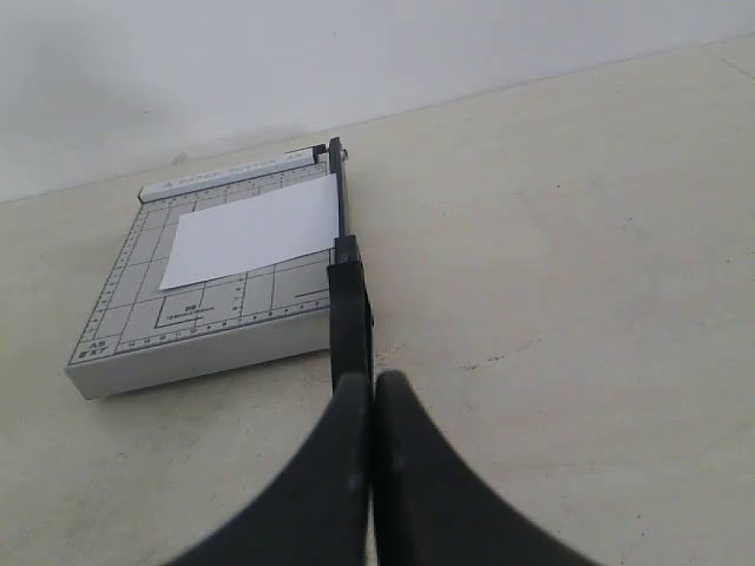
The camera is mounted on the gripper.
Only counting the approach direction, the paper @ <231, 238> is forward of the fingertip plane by 12.7 inches.
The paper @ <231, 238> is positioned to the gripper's left.
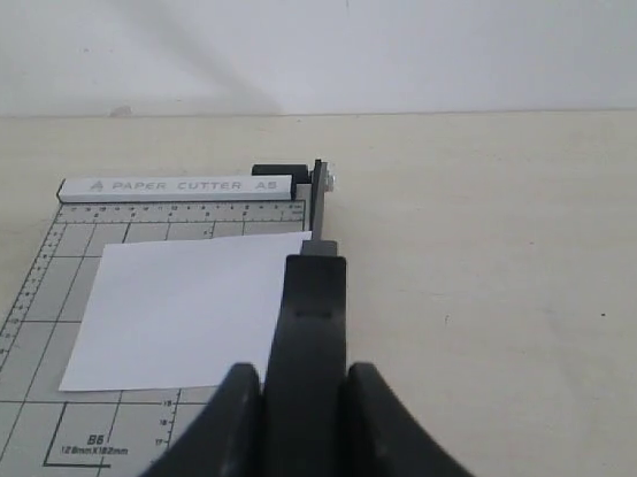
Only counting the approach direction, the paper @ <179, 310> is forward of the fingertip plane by 7.6 inches.
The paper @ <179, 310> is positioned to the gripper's left.
